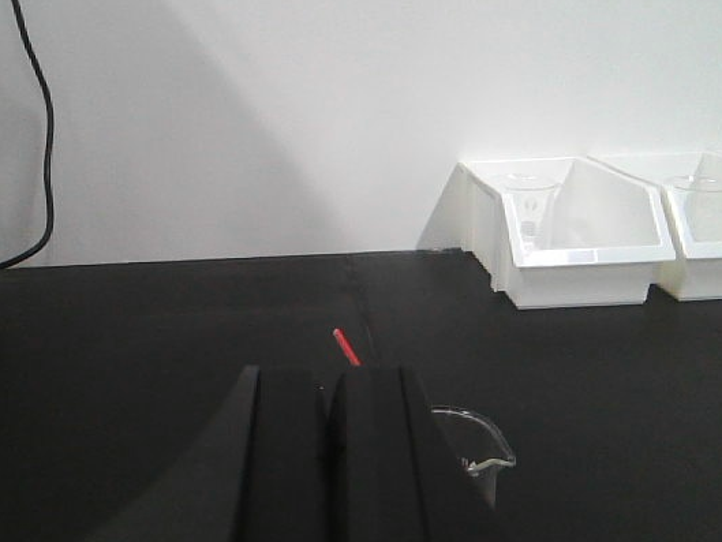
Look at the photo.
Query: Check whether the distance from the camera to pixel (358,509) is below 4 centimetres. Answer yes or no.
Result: No
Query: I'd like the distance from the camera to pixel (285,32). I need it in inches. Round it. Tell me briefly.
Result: Pixel (285,32) has a depth from the camera of 30 inches.
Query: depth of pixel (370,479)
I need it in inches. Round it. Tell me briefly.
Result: The estimated depth of pixel (370,479) from the camera is 3 inches.
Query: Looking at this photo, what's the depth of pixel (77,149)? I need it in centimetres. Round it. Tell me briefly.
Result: The camera is separated from pixel (77,149) by 79 centimetres.
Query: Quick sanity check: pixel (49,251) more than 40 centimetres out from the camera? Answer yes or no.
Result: Yes
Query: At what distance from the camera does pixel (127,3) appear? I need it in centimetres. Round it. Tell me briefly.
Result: Pixel (127,3) lies at roughly 74 centimetres from the camera.
